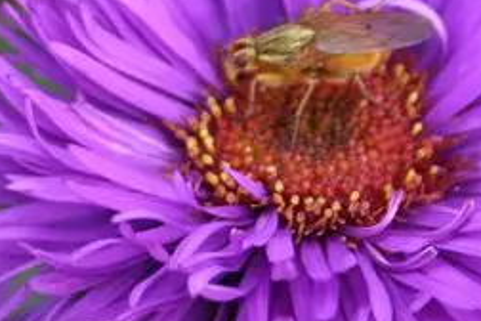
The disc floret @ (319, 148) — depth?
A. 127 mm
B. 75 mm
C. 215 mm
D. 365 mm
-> A.
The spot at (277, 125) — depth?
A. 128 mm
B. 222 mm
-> A.
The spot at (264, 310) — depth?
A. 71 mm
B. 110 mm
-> B.
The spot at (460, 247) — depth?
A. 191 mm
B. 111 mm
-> B.
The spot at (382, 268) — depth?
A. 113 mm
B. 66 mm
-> A.
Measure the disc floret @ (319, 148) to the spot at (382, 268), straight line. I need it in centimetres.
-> 1.5 cm
